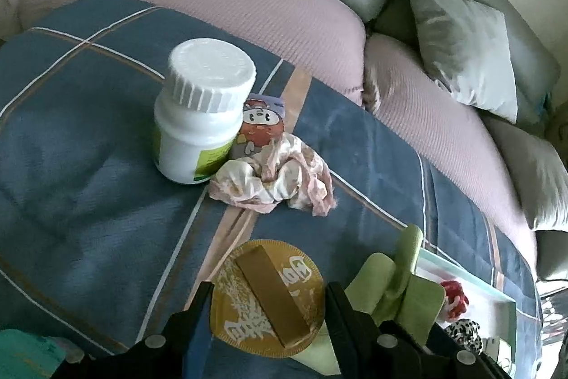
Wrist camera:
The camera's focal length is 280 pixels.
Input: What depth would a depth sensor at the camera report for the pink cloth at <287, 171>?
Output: 194 millimetres.
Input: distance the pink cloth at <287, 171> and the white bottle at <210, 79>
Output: 88 millimetres.
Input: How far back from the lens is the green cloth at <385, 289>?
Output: 212 millimetres.
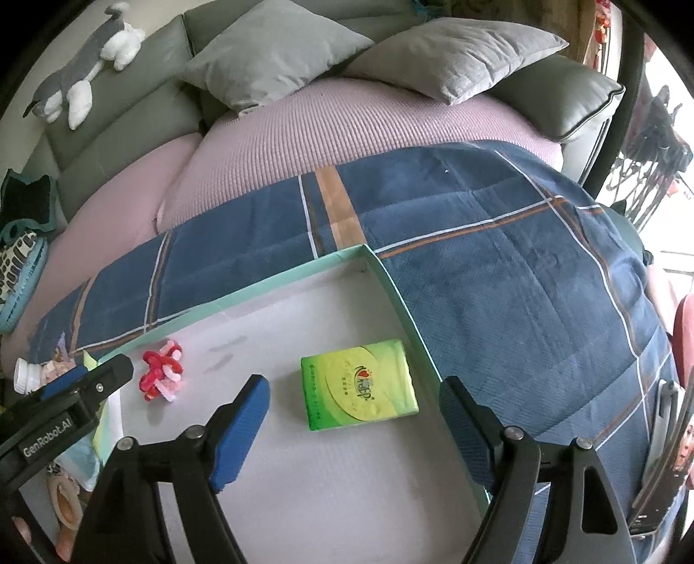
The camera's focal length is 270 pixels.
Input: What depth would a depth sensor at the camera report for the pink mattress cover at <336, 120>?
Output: 358 millimetres.
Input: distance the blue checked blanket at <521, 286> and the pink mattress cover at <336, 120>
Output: 374 millimetres.
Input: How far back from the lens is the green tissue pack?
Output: 149 millimetres.
